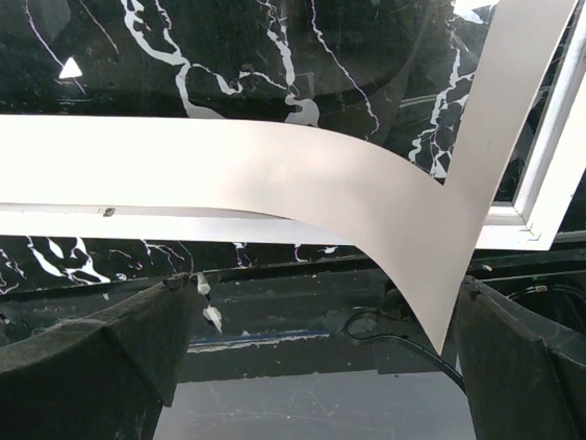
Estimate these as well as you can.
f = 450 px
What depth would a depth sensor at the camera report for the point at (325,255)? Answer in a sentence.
The distance from the camera to the point at (325,255) comes out to 0.286 m.
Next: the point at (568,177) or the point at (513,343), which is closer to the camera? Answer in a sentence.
Comparing how far the point at (568,177) and the point at (513,343) are from the camera, the nearer is the point at (513,343).
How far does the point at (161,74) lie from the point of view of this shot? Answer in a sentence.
The z-distance from the camera to the point at (161,74) is 0.218 m.
